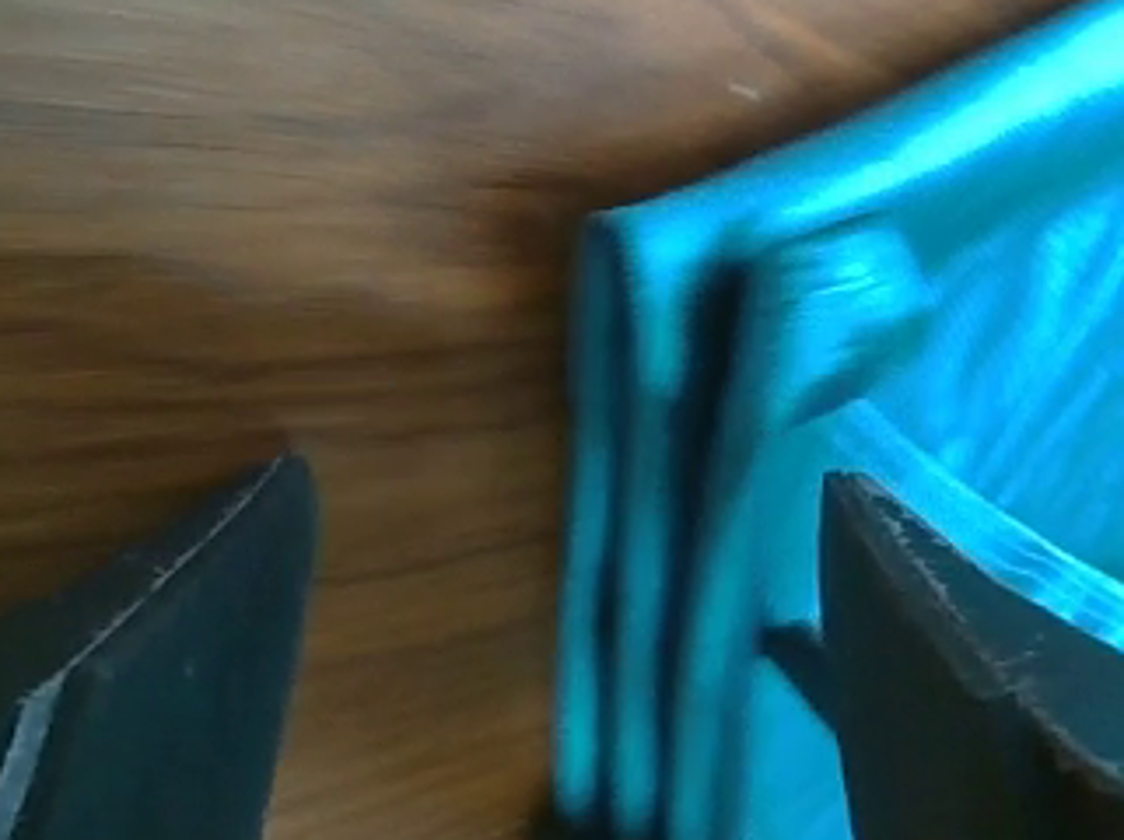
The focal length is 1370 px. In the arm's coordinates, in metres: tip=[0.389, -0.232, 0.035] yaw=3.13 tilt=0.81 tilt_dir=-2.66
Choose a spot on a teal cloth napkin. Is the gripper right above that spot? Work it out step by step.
Teal cloth napkin: at (1038, 295)
Where the gripper would land: (433, 409)
Gap right in the picture ~ 0.134 m
Gap up in the picture ~ -0.032 m (measured in the arm's xy plane; from this camera angle, the point appears above the landing spot)
Picture right, in the arm's axes = (cos(yaw), sin(yaw)) = (cos(3.13), sin(3.13)) = (-1.000, 0.012)
Picture up, in the arm's axes = (-sin(yaw), cos(yaw)) = (-0.012, -1.000)
Move = gap right * picture right + gap up * picture up = 0.134 * (-1.000, 0.012) + (-0.032) * (-0.012, -1.000) = (-0.134, 0.034) m
Target = tip + move = (0.389, -0.232) + (-0.134, 0.034) = (0.255, -0.198) m
Length of the move = sqrt((-0.134)**2 + 0.034**2) = 0.138 m
Lined up (within 0.02 m)? 0.138 >= 0.02, so no
